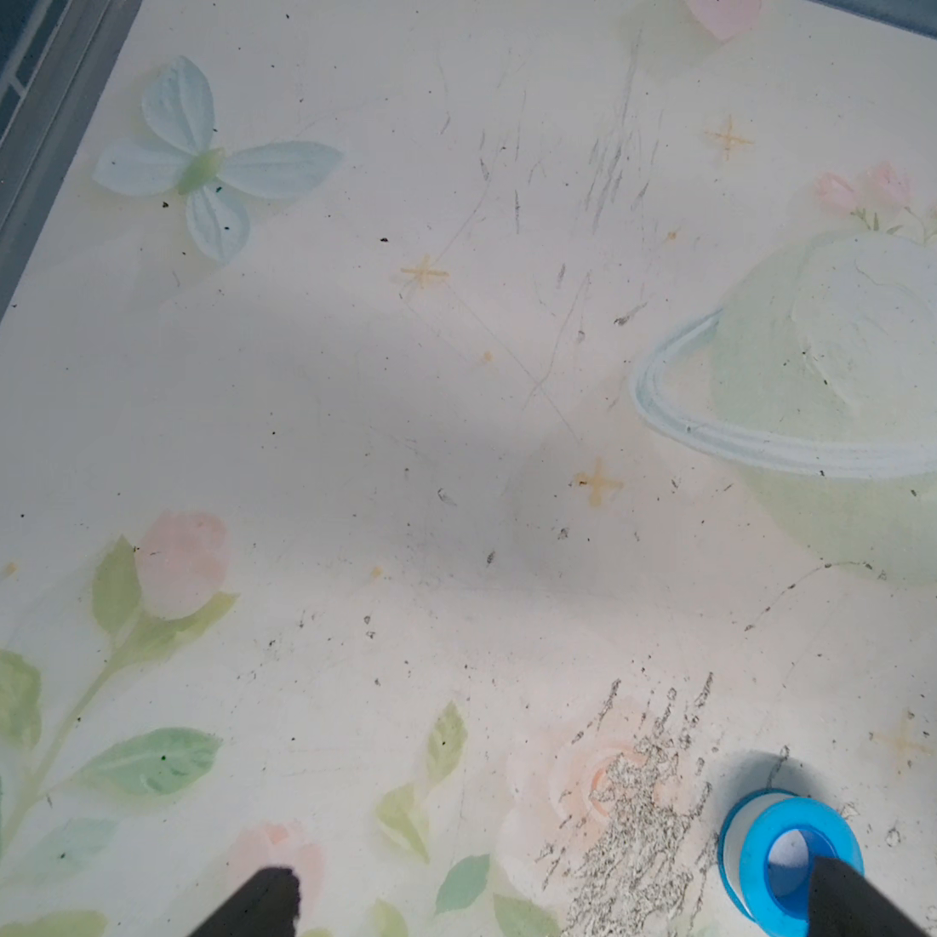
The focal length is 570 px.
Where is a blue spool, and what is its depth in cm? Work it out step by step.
Position in the image: (779, 820)
Opposite edges: (743, 911), (824, 804)
Size in pixels = √((824 - 743)² + (911 - 804)²) = 134 px
Actual size ≈ 5.3 cm
Depth = focal length × actual size / size in pixels = 570 × 5.3 / 134 = 22.5 cm
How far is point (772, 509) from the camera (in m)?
0.29
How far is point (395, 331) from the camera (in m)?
0.29
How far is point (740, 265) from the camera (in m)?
0.32
